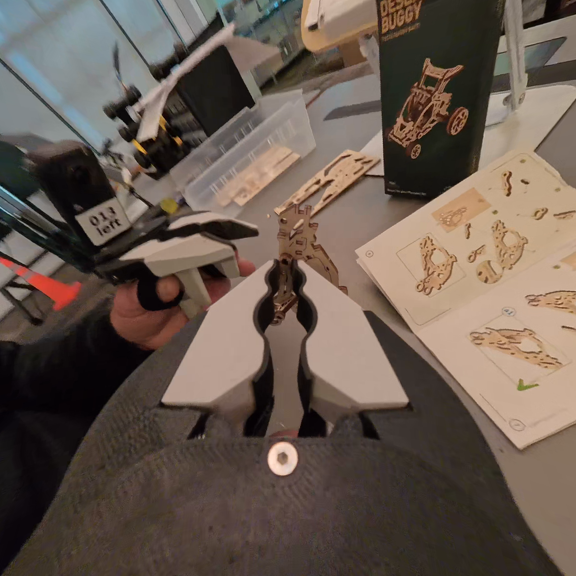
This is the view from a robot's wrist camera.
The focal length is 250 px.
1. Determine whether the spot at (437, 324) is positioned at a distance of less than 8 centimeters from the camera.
no
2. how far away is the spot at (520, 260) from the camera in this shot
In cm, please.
20.0 centimeters
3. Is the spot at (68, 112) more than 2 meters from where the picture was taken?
yes
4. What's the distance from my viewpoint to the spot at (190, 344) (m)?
0.080 meters
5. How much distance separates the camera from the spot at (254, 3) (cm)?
396.0 centimeters
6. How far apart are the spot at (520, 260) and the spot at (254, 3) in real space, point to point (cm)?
591.9 centimeters
